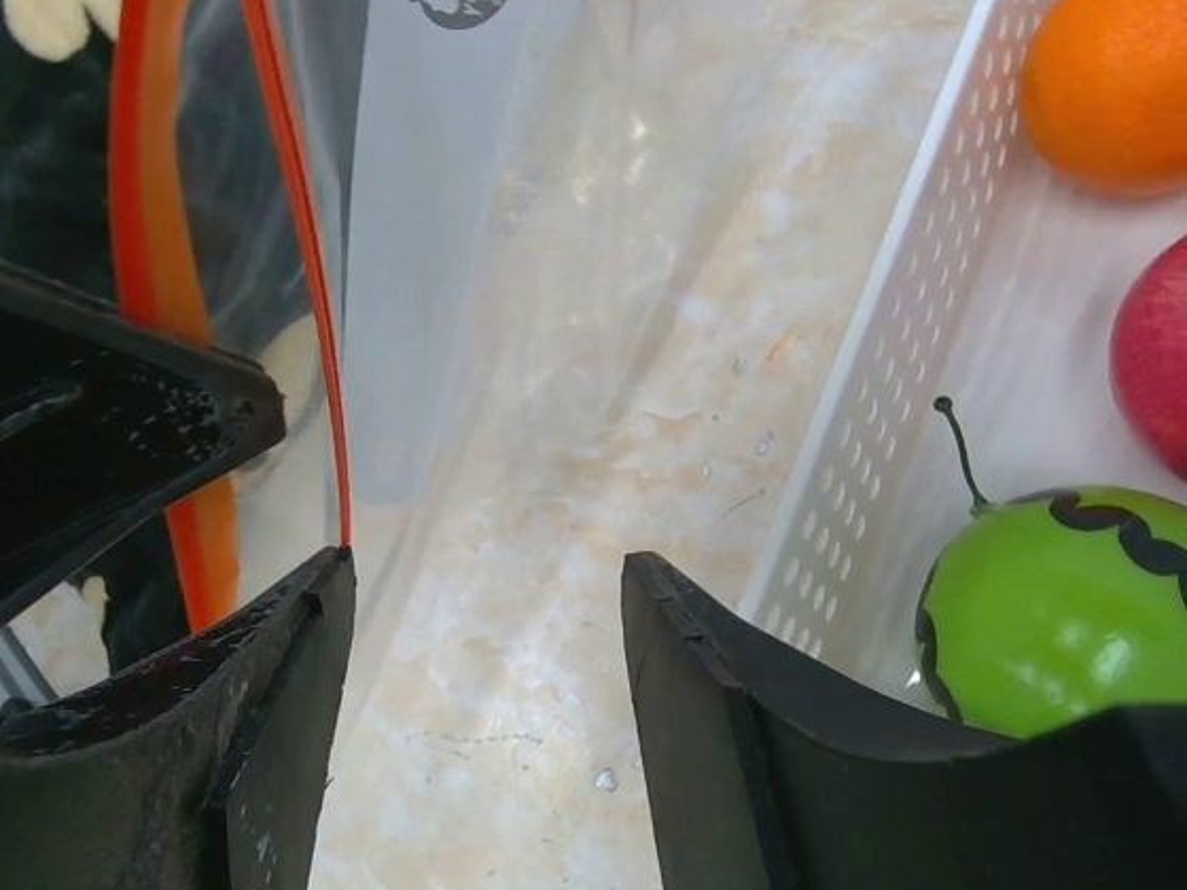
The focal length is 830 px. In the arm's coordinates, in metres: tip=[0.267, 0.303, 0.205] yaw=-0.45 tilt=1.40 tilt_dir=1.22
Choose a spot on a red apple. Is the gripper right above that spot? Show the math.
Red apple: pixel (1152, 321)
Going straight down, the gripper lands at: (763, 741)
Offset right in the picture ≈ 0.136 m
Offset up in the picture ≈ 0.084 m
Picture right, in the arm's axes = (cos(yaw), sin(yaw)) = (cos(-0.45), sin(-0.45)) = (0.900, -0.435)
Picture up, in the arm's axes = (-sin(yaw), cos(yaw)) = (0.435, 0.900)
Move = offset right × picture right + offset up × picture up = 0.136 × (0.900, -0.435) + 0.084 × (0.435, 0.900) = (0.159, 0.016) m
Goal = tip + move = (0.267, 0.303) + (0.159, 0.016) = (0.426, 0.319) m
Length of the move = √(0.159² + 0.016²) = 0.160 m
Lined up (within 0.02 m)? 0.160 ≥ 0.02, so no
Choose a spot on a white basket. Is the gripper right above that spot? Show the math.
White basket: pixel (1005, 268)
Going straight down, the gripper lands at: (763, 741)
Offset right in the picture ≈ 0.118 m
Offset up in the picture ≈ 0.157 m
Picture right, in the arm's axes = (cos(yaw), sin(yaw)) = (cos(-0.45), sin(-0.45)) = (0.900, -0.435)
Picture up, in the arm's axes = (-sin(yaw), cos(yaw)) = (0.435, 0.900)
Move = offset right × picture right + offset up × picture up = 0.118 × (0.900, -0.435) + 0.157 × (0.435, 0.900) = (0.174, 0.090) m
Goal = tip + move = (0.267, 0.303) + (0.174, 0.090) = (0.441, 0.393) m
Length of the move = √(0.174² + 0.090²) = 0.196 m
Lined up (within 0.02 m)? 0.196 ≥ 0.02, so no
